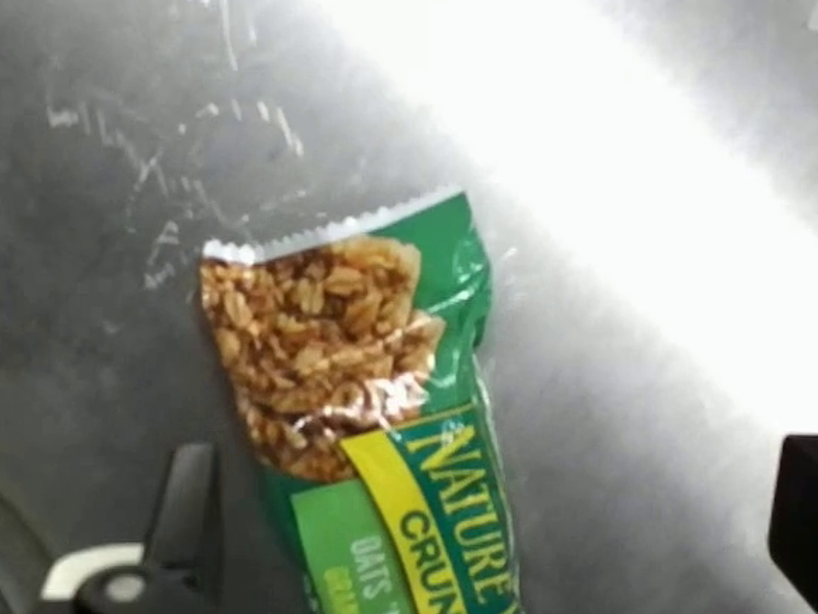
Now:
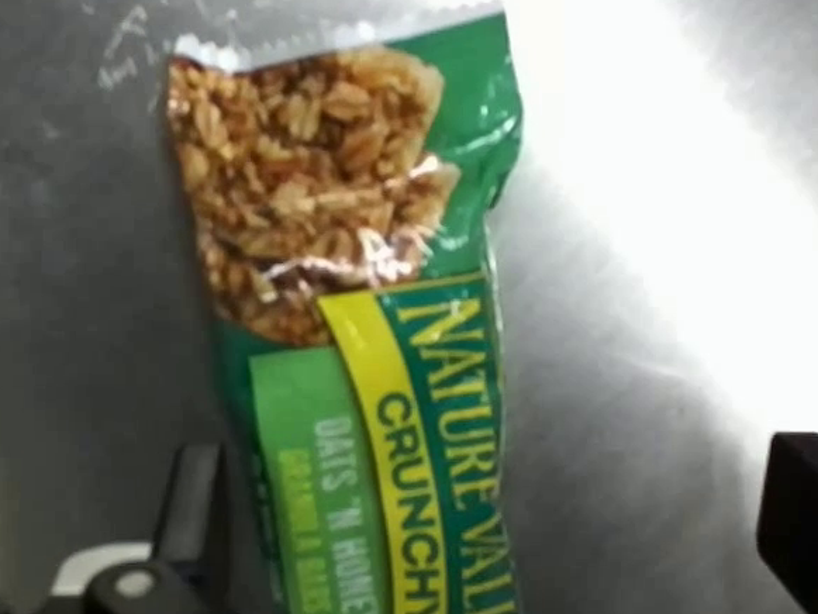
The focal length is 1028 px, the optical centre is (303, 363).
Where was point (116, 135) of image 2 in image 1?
[163, 326]
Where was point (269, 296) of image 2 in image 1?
[300, 443]
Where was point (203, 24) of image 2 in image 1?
[223, 229]
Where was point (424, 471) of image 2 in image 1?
[447, 573]
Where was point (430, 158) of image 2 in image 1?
[419, 314]
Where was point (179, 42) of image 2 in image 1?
[206, 247]
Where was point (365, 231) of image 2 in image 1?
[371, 382]
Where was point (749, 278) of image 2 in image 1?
[709, 375]
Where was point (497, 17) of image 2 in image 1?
[458, 197]
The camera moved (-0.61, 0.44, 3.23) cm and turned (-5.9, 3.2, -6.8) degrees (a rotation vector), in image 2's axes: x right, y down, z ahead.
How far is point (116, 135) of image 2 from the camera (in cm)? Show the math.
In image 1: (163, 326)
Lens distortion: small
Without the rotation = (163, 326) rotated by (5.9, -3.2, 6.8) degrees = (114, 198)
Disparity in y = 198 − 135 = 63 px
Pixels from centre = 198 − 363 = -165 px
Depth = (focal length × move down − pixels from centre × move ahead) / disparity = (1028 × 0.44 − (-165) × 3.23) / 63 = (452.32 − (-532.95)) / 63 = 985.27 / 63 = 15.6 cm
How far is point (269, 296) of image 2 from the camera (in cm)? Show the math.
In image 1: (300, 443)
Lens distortion: small
Without the rotation = (300, 443) rotated by (5.9, -3.2, 6.8) degrees = (240, 333)
Disparity in y = 333 − 296 = 37 px
Pixels from centre = 333 − 363 = -30 px
Depth = (focal length × move down − pixels from centre × move ahead) / disparity = (1028 × 0.44 − (-30) × 3.23) / 37 = (452.32 − (-96.9)) / 37 = 549.22 / 37 = 14.8 cm
